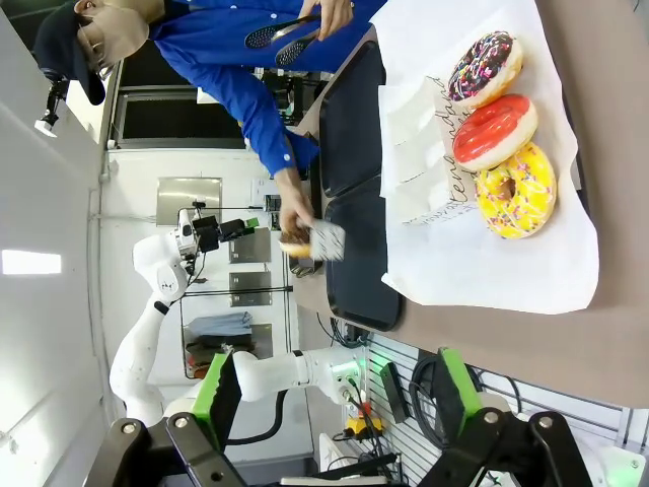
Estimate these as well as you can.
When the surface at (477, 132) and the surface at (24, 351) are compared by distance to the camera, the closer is the surface at (477, 132).
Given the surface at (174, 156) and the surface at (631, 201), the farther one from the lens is the surface at (174, 156).
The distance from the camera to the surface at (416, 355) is 0.806 m.
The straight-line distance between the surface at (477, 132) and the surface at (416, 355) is 0.615 m.
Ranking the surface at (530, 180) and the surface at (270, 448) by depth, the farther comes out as the surface at (270, 448).
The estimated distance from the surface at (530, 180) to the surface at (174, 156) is 4.713 m.
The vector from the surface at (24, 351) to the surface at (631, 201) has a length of 3.521 m.
